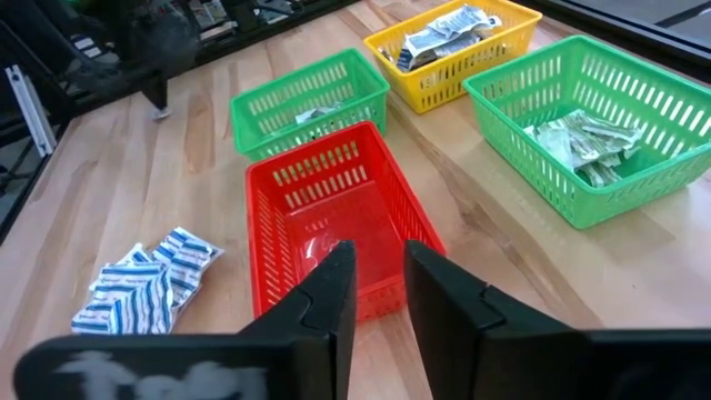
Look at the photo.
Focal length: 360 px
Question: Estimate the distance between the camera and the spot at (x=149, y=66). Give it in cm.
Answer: 48.6 centimeters

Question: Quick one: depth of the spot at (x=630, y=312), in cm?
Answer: 20.7 centimeters

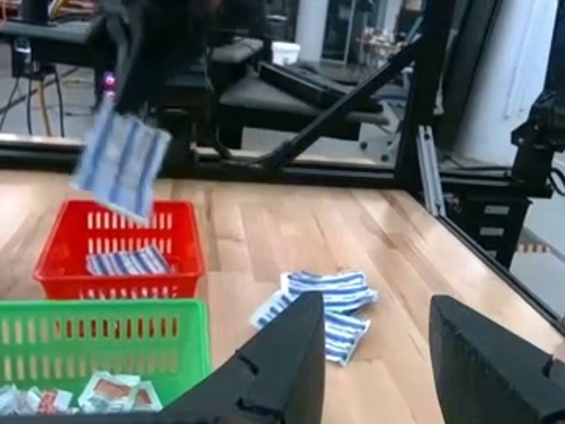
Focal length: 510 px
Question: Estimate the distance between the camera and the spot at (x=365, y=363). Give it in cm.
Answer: 38.6 centimeters

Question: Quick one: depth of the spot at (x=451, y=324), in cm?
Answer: 8.7 centimeters

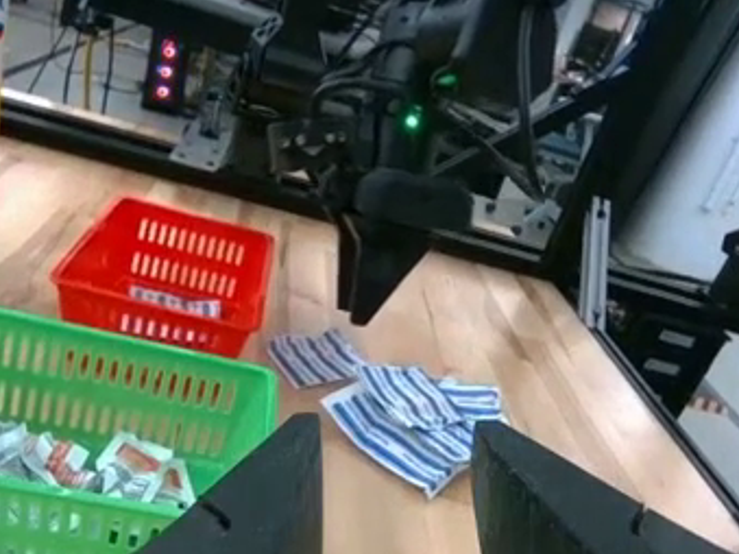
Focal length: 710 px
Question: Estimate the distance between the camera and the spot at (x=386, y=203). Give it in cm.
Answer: 40.1 centimeters

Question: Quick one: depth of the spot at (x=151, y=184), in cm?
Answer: 68.4 centimeters

